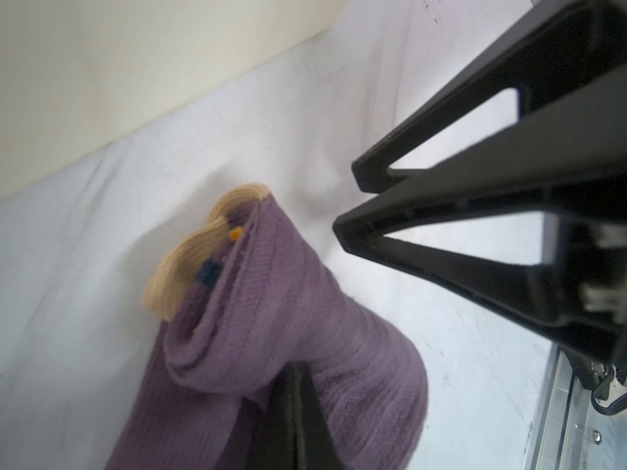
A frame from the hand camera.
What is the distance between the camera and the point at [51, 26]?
0.044 meters
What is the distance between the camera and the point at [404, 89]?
0.185 meters
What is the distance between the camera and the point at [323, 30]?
0.151 meters
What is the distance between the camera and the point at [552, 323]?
0.074 meters
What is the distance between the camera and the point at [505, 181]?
0.056 meters
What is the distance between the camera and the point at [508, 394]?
0.196 meters
